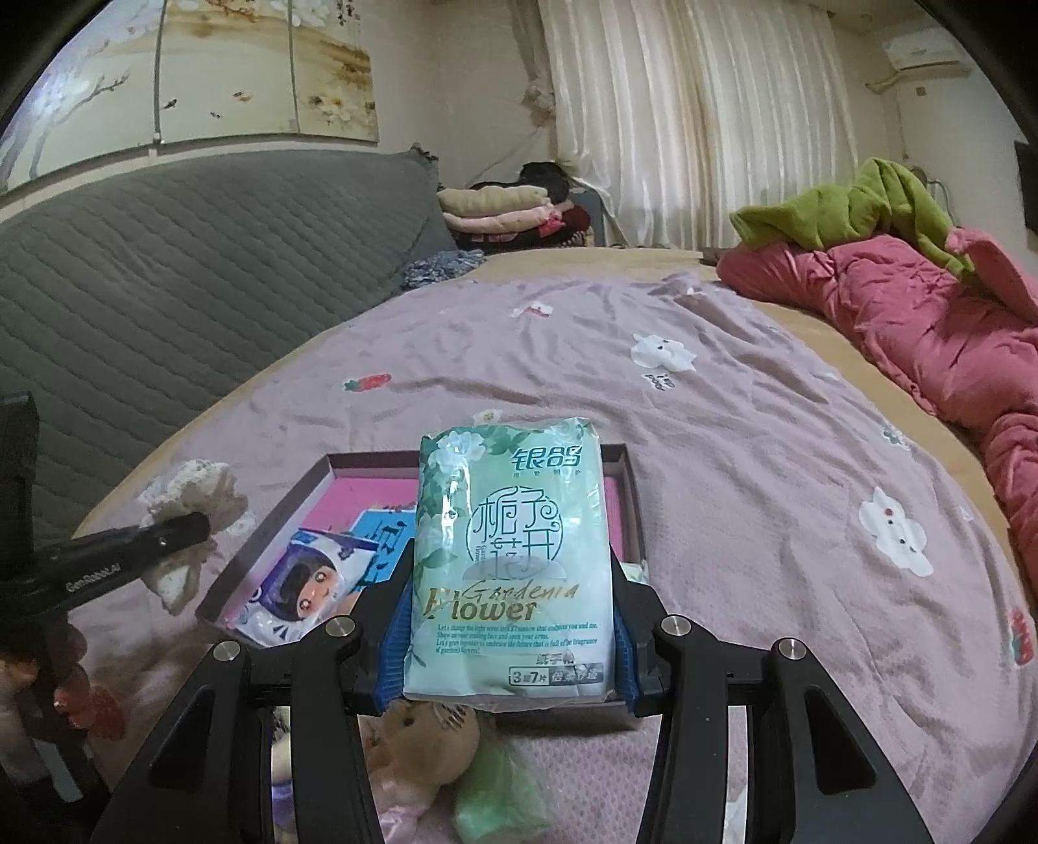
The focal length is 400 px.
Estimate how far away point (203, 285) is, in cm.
59.1
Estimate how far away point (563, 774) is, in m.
0.146
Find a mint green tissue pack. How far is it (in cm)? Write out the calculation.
Position in the image: (513, 572)
Opposite edges: (414, 567), (610, 562)
Apparent span = √((610 - 414)² + (567 - 562)²) = 196 px
Real span ≈ 4.7 cm
Depth = focal length · real span / apparent span = 400 · 4.7 / 196 = 9.6 cm
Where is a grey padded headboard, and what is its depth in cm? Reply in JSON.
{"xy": [211, 291], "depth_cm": 61.2}
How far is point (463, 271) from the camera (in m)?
1.367
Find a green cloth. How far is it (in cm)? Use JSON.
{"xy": [802, 221], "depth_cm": 61.8}
